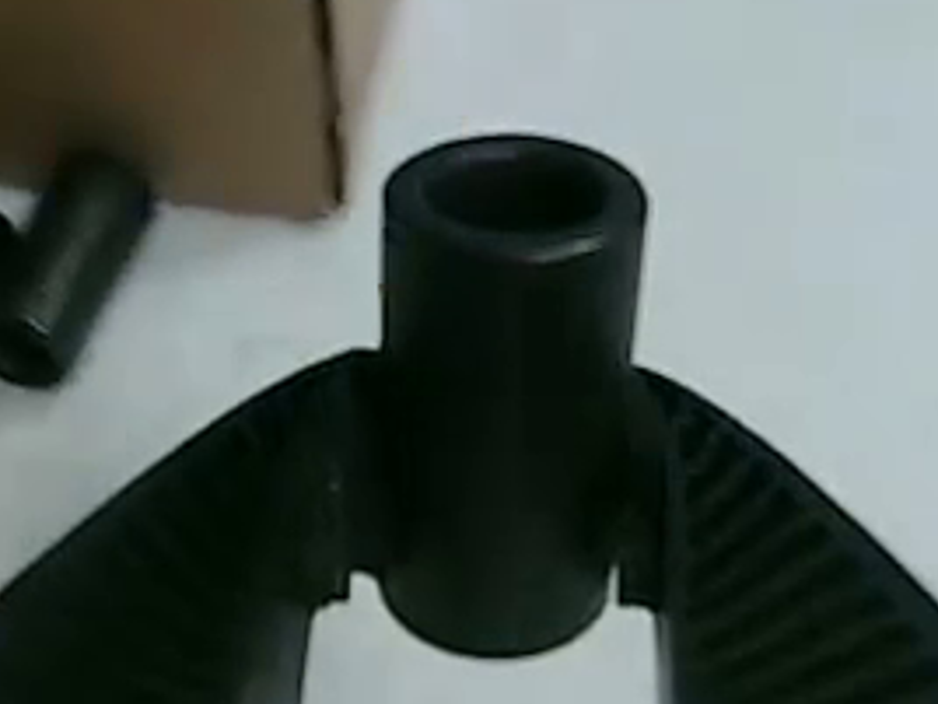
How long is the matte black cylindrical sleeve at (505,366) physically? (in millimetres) roughly 41 mm
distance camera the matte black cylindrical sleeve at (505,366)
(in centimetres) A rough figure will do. roughly 11 cm
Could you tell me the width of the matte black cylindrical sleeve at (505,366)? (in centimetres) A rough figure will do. roughly 2 cm
